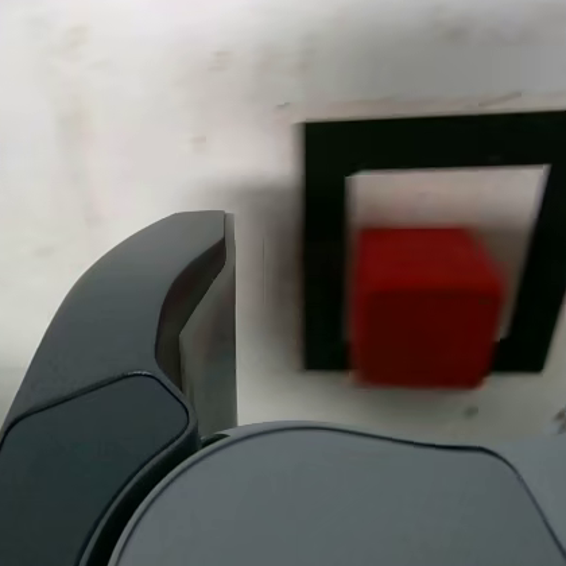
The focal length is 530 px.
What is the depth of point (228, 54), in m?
0.157
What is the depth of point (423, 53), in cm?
15.0
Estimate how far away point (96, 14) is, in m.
0.156
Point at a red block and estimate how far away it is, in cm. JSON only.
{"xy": [427, 299], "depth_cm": 15.2}
